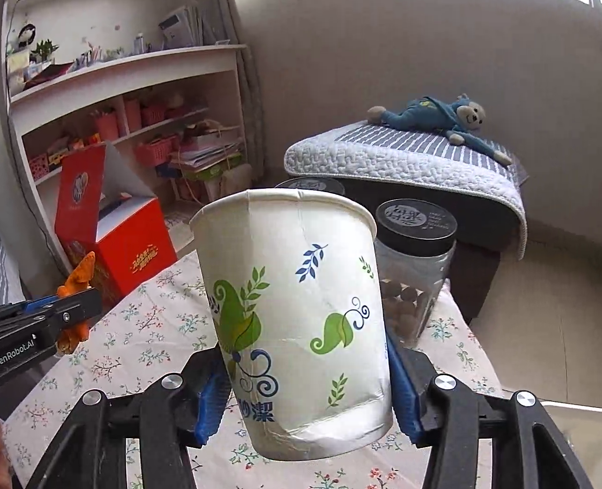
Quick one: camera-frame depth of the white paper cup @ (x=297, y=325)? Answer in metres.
0.079 metres.
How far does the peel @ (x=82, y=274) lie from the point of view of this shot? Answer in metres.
0.154 metres.
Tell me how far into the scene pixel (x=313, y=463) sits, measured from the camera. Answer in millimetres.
225 millimetres.
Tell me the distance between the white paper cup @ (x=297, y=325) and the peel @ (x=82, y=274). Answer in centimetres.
16.7 centimetres.
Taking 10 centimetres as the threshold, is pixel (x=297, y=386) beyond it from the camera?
No.
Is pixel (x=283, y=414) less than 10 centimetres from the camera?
Yes.
